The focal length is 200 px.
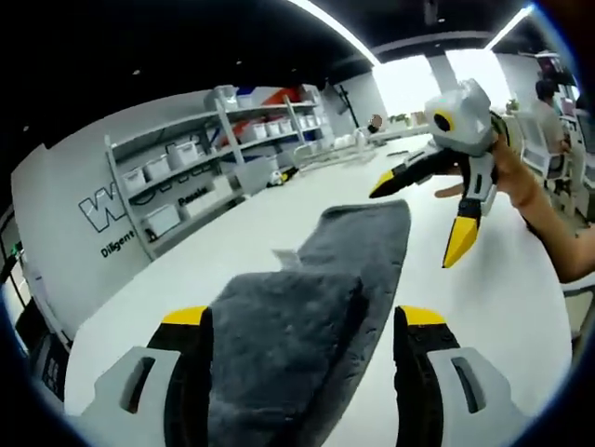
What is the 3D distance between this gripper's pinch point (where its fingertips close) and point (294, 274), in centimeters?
9.6

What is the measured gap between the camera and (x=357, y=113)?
5261mm

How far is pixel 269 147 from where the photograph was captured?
11.957ft

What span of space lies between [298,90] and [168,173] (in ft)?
14.046

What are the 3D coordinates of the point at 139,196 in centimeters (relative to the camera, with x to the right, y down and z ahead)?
(-203.2, -33.5, 184.4)

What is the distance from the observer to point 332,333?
0.145 meters

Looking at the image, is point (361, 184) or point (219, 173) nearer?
point (361, 184)

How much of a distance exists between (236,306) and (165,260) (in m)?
0.714

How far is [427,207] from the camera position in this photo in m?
0.330

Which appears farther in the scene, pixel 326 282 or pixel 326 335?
pixel 326 282

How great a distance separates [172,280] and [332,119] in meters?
5.937

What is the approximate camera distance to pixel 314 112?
4564 millimetres

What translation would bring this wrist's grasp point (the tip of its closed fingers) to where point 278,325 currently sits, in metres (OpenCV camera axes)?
(-0.019, 0.045, 0.041)

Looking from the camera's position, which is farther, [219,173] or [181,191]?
[219,173]

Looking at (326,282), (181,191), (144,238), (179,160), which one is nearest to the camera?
(326,282)

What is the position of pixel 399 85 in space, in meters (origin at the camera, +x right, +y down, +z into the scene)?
(2.788, -3.927, 4.119)

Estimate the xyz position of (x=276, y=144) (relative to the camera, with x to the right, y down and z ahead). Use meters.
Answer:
(-0.515, -1.587, 3.793)

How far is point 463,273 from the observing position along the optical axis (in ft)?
0.547

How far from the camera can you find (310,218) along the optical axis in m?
0.507

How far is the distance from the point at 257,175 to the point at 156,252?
159.9cm

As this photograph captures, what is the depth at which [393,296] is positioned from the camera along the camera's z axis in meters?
0.190

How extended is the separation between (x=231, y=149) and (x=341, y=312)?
8.380ft

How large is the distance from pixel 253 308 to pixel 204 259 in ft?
1.287

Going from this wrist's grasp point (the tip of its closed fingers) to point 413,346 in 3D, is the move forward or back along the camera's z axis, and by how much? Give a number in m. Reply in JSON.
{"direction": "back", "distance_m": 0.068}

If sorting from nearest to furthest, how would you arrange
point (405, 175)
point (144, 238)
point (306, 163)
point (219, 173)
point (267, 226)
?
point (405, 175) < point (267, 226) < point (306, 163) < point (144, 238) < point (219, 173)

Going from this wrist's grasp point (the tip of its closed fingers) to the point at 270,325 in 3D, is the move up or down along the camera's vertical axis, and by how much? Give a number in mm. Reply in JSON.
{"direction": "down", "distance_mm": 46}

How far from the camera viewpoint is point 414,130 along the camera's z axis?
258.5cm
